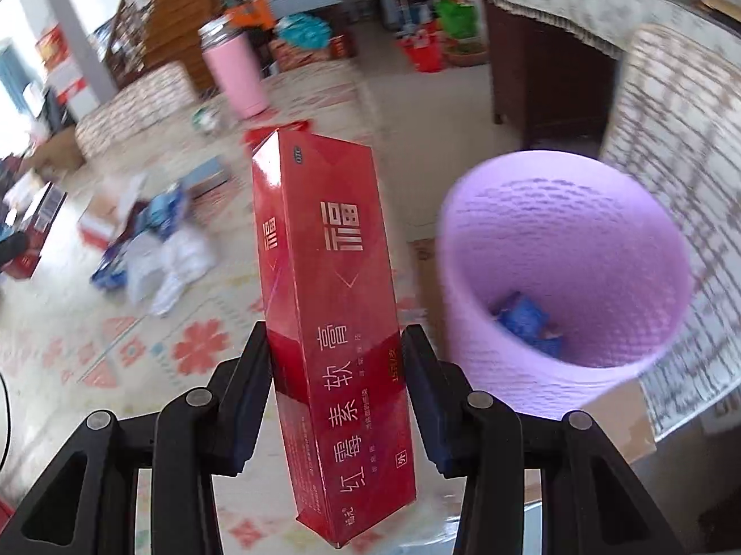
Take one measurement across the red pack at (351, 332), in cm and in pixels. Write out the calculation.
True span ≈ 4.2 cm
Edge pixels: (269, 344), (397, 327)
Span in pixels = √((397 − 269)² + (344 − 327)²) = 129 px
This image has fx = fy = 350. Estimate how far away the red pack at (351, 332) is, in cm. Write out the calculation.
Distance from the camera = focal length × true span / span in pixels = 350 × 4.2 / 129 = 11.4 cm
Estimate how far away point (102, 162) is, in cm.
75.5
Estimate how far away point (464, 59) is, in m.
2.322
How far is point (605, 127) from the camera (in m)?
1.298
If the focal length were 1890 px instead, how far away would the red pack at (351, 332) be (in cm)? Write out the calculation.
Distance from the camera = focal length × true span / span in pixels = 1890 × 4.2 / 129 = 61.5 cm
